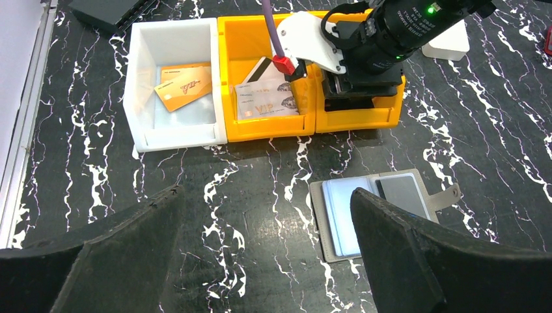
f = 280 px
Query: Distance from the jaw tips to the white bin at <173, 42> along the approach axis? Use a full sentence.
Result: Only counting the approach direction, the white bin at <173, 42> is forward of the fingertip plane by 32.7 cm.
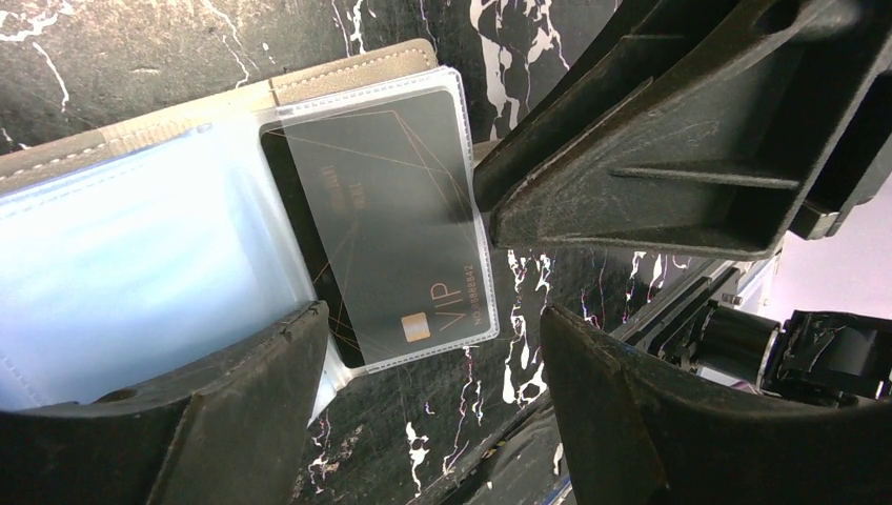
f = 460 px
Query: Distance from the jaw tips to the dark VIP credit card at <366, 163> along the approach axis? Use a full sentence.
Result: Only counting the approach direction, the dark VIP credit card at <366, 163> is forward of the fingertip plane by 2.3 cm.
